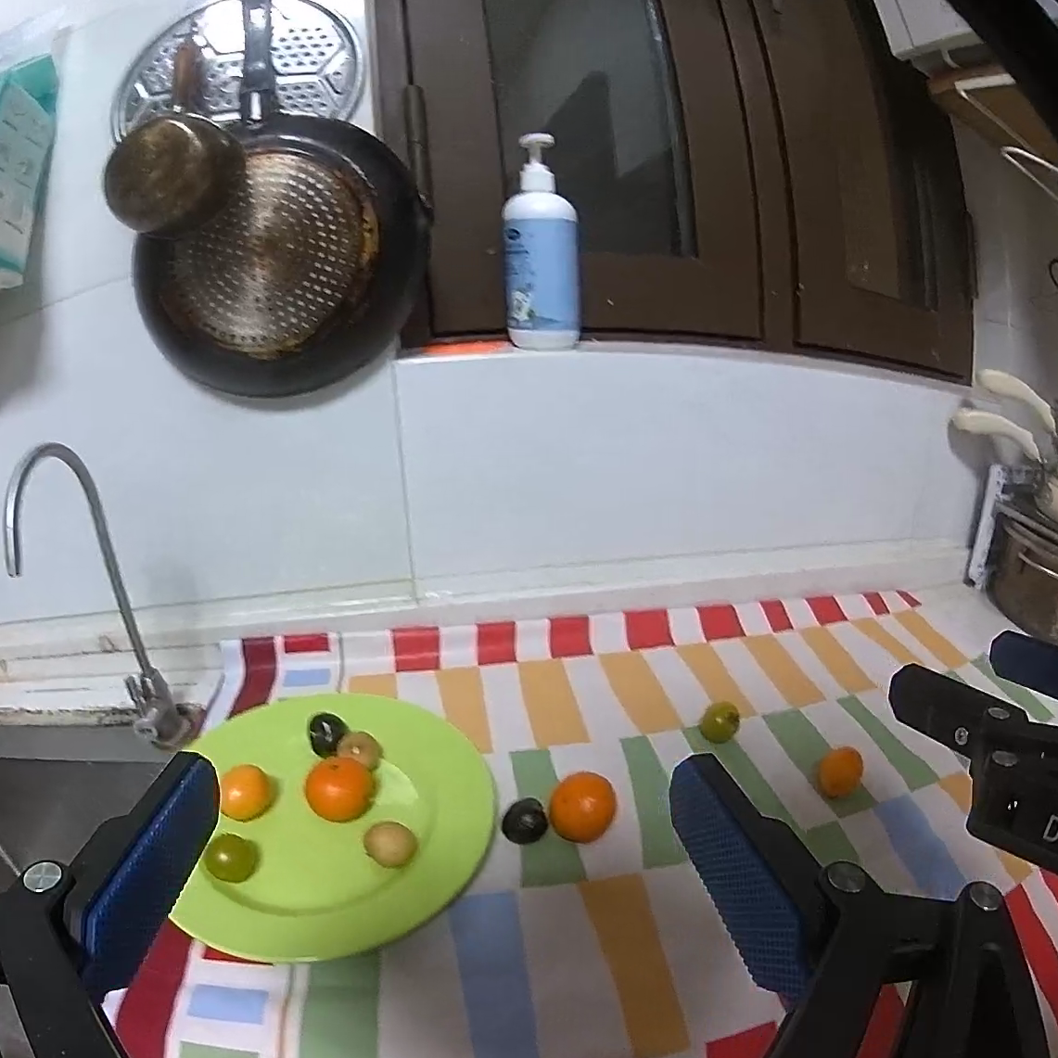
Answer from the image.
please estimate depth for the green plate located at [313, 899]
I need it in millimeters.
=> Around 271 mm.
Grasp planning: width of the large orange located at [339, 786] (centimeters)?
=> Looks like 4.0 cm.
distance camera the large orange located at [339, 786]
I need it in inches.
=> About 12.4 in from the camera.
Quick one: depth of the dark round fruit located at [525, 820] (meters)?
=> Depth: 0.298 m.
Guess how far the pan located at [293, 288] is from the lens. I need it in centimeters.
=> 34.2 cm.
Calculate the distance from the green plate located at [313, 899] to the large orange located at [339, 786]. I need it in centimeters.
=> Just about 6.9 cm.
